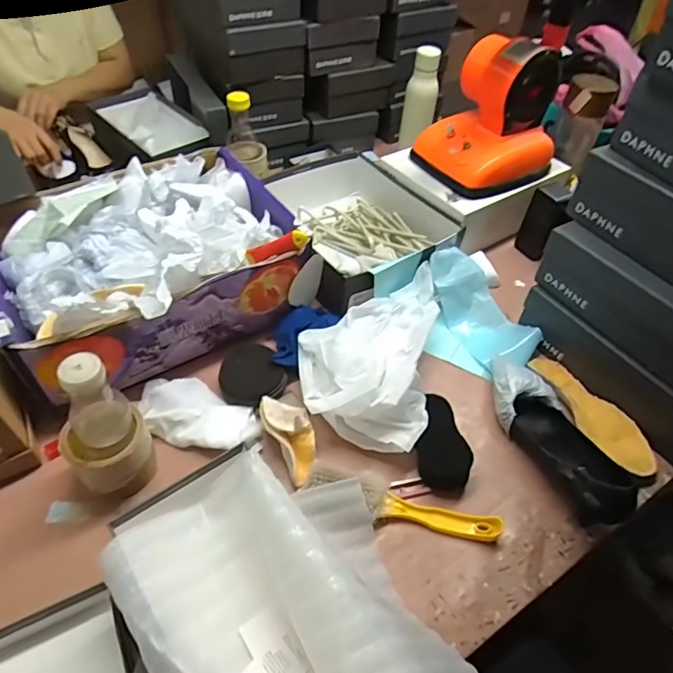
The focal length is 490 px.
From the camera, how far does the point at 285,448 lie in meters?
0.603

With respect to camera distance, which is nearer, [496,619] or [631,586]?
[496,619]

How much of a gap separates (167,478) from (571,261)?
595 millimetres

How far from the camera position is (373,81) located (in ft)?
3.459

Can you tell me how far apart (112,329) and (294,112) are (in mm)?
644

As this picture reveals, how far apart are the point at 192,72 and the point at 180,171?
1.280ft

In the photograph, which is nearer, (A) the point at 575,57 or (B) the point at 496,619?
(B) the point at 496,619

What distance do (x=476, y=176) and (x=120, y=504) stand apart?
0.724 meters

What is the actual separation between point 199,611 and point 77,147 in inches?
36.92

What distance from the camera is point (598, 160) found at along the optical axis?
618mm

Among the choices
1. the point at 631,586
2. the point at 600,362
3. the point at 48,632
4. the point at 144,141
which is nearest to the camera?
the point at 48,632

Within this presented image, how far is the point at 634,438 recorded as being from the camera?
651mm

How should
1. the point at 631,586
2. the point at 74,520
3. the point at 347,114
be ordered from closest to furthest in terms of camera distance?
the point at 74,520 < the point at 631,586 < the point at 347,114

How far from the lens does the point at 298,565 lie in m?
0.444

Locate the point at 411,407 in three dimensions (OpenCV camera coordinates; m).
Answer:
(0.096, 0.091, 0.631)

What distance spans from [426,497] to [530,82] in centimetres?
67.0

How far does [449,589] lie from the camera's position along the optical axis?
0.531 metres

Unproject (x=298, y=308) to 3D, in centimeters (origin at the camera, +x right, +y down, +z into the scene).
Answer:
(-5.8, -4.4, 75.4)

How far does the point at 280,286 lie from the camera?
72.0 centimetres

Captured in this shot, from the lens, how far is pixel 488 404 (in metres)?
0.698

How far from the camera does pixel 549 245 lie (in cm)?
68.7

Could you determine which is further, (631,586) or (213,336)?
(631,586)

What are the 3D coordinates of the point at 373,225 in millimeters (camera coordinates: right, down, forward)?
(70, -209, 929)
